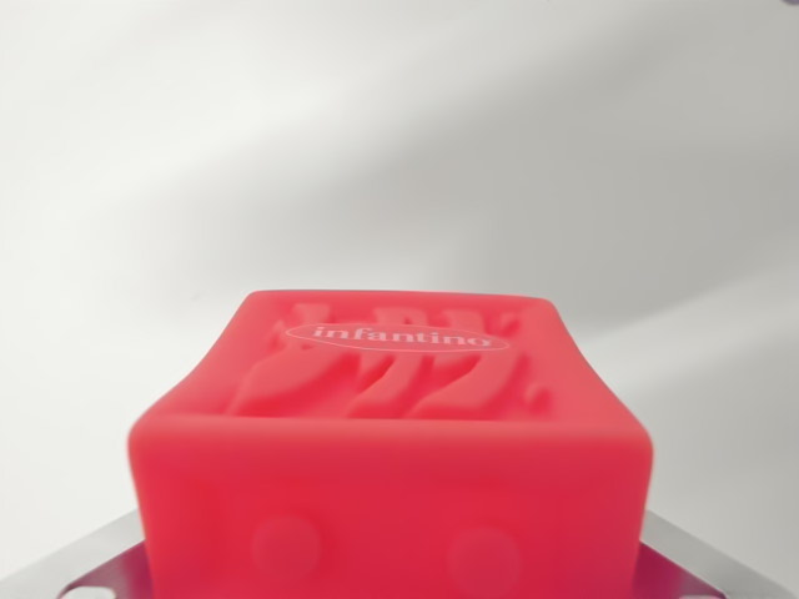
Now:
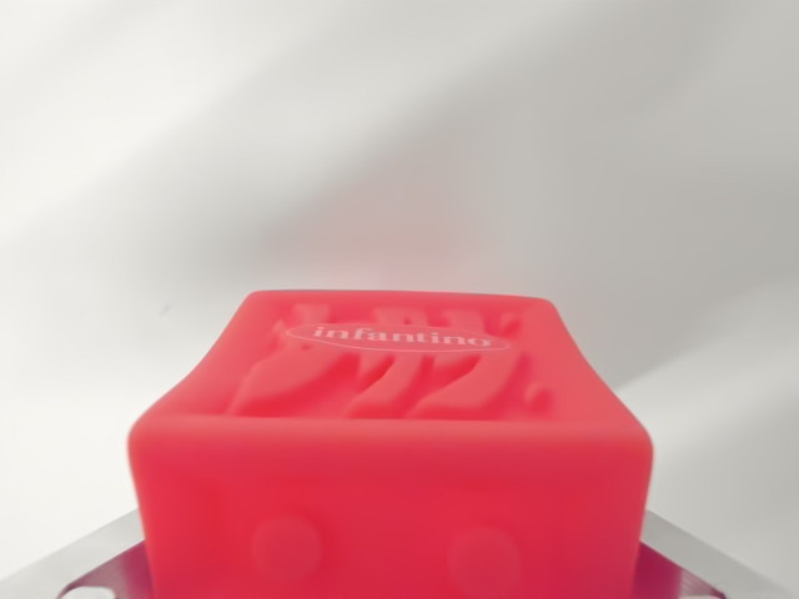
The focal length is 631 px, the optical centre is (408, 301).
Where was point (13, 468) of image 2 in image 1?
[50, 404]
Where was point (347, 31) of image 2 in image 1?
[358, 112]
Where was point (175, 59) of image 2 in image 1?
[228, 113]
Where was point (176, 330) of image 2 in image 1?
[198, 312]
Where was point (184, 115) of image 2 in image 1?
[228, 154]
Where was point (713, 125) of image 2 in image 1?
[614, 214]
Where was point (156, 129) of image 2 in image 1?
[206, 161]
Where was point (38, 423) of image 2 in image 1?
[77, 371]
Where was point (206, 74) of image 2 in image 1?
[249, 127]
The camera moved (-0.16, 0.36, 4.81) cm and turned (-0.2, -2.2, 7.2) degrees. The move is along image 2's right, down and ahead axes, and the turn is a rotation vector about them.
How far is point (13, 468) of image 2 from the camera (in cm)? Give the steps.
In image 1: (50, 404)
Lens distortion: small
Corrected for the turn = (50, 404) rotated by (0.2, 2.2, -7.2) degrees = (97, 441)
Parallax in x = 97 - 13 = 84 px
Pixels from centre = 97 - 408 = -311 px
Depth = (focal length * move right - pixels from centre * move ahead) / parallax = (631 * (-0.16) - (-311) * 4.81) / 84 = (-100.96 - (-1495.91)) / 84 = 1394.95 / 84 = 16.6 cm
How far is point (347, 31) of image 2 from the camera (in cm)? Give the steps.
In image 1: (358, 112)
Lens distortion: small
Corrected for the turn = (358, 112) rotated by (0.2, 2.2, -7.2) degrees = (359, 116)
Parallax in y = 116 - 31 = 85 px
Pixels from centre = 116 - 301 = -185 px
Depth = (focal length * move down - pixels from centre * move ahead) / parallax = (631 * 0.36 - (-185) * 4.81) / 85 = (227.16 - (-889.85)) / 85 = 1117.01 / 85 = 13.1 cm
